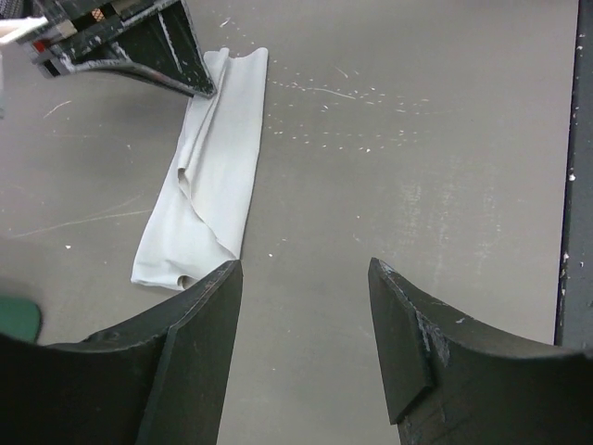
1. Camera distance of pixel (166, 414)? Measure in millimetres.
72 millimetres
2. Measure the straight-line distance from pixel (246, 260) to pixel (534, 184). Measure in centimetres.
21.1 centimetres
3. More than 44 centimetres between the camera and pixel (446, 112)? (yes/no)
no
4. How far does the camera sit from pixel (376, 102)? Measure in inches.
11.6 inches
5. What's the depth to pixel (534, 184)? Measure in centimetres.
24.0 centimetres
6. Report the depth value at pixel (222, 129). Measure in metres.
0.332 metres
